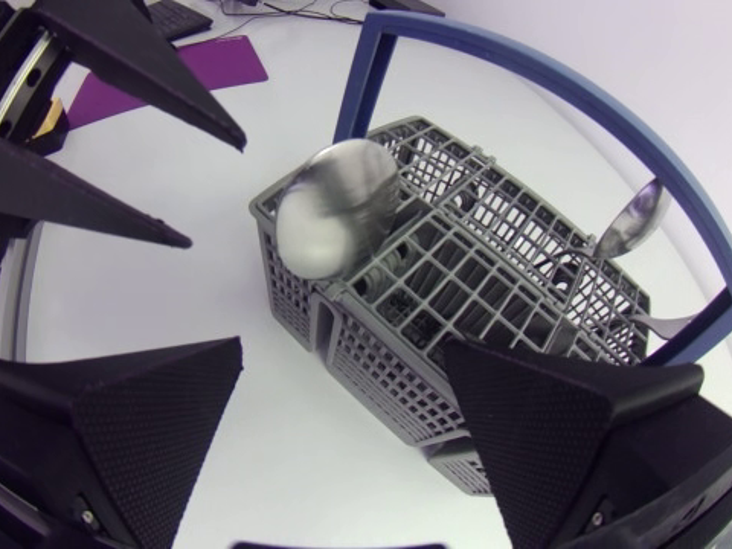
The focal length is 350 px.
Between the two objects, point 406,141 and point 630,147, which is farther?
point 406,141

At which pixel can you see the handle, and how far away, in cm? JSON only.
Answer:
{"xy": [590, 107], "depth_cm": 8.3}

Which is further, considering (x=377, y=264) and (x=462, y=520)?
(x=462, y=520)

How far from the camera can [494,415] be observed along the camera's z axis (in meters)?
0.077

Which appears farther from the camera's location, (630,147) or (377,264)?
(377,264)

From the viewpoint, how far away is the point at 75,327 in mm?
218

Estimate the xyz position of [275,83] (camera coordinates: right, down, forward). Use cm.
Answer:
(-13.6, -29.1, 45.7)

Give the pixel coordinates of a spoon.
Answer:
(333, 206)

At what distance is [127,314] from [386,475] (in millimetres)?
236

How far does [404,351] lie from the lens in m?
0.138

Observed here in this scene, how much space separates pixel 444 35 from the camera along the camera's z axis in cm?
9.5

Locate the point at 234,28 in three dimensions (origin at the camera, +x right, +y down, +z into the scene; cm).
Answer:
(-28.9, -54.8, 58.9)

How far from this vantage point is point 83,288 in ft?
0.777

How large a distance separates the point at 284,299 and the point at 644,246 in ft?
1.699

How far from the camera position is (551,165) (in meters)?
0.457

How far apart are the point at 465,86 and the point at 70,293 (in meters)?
0.669

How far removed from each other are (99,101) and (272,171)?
1.233 feet

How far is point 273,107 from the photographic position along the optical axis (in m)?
0.417

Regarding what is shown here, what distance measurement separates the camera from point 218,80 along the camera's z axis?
1.458 ft
